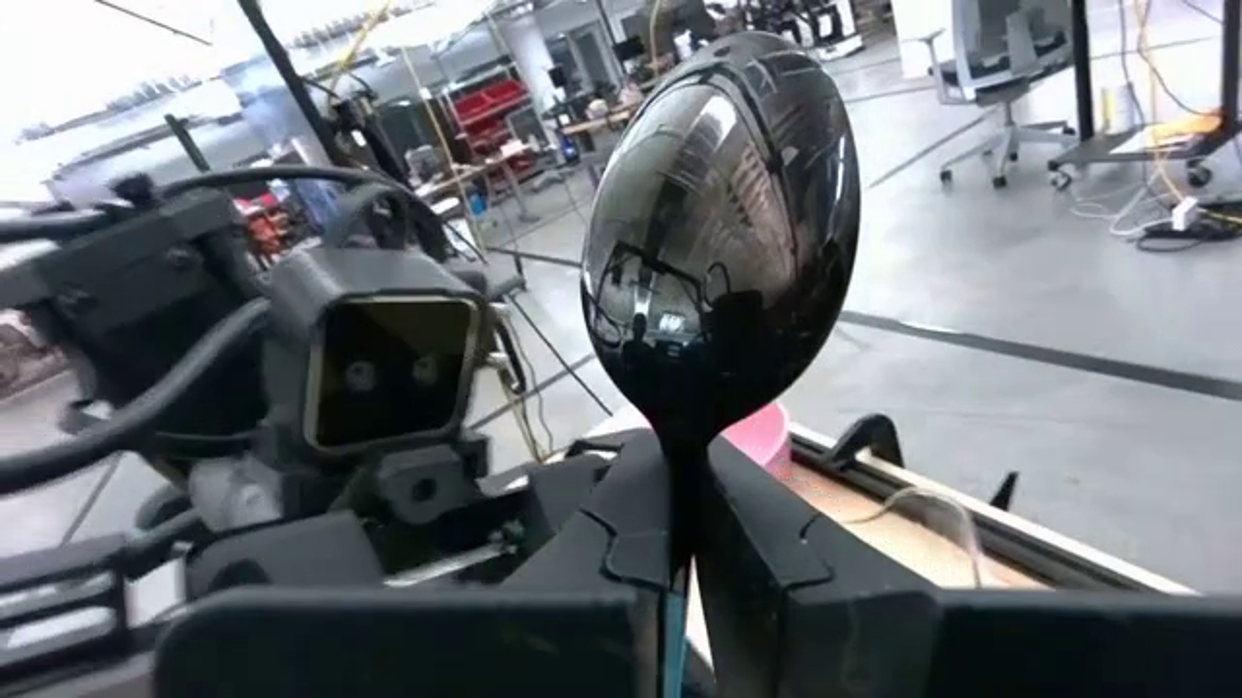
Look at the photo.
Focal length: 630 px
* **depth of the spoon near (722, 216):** 8.6cm
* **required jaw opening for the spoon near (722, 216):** 4.9cm
